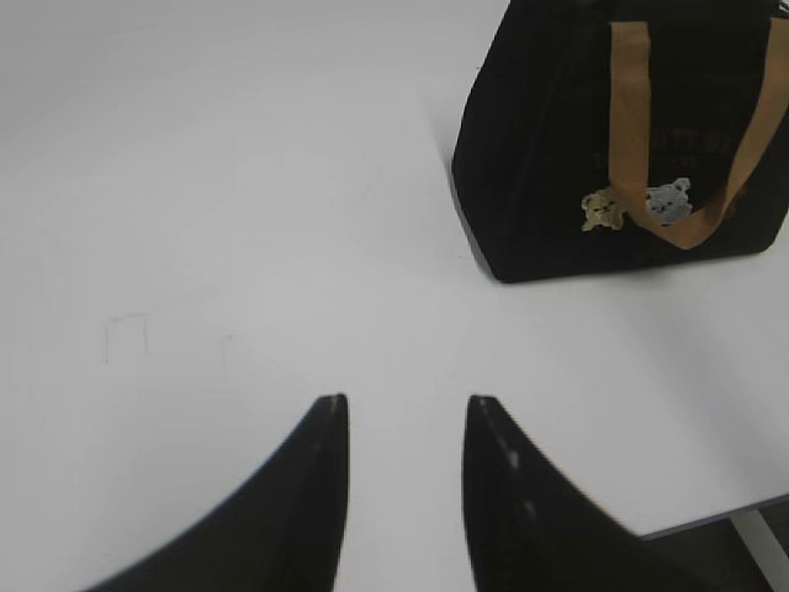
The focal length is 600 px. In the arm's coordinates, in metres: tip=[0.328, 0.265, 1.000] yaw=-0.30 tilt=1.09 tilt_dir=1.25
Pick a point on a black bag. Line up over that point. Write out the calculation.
Black bag: pixel (543, 162)
Going straight down, the gripper lands: below the image
Error right in the image ≈ 0.088 m
Error up in the image ≈ 0.240 m
Image right, in the arm's axes = (cos(yaw), sin(yaw)) = (cos(-0.30), sin(-0.30)) = (0.955, -0.296)
Image up, in the arm's axes = (-sin(yaw), cos(yaw)) = (0.296, 0.955)
Move = error right × image right + error up × image up = 0.088 × (0.955, -0.296) + 0.240 × (0.296, 0.955) = (0.155, 0.203) m
New position = tip + move = (0.328, 0.265) + (0.155, 0.203) = (0.483, 0.468) m
Length of the move = √(0.155² + 0.203²) = 0.255 m
Lined up before the move (within 0.02 m)? 0.255 ≥ 0.02, so no
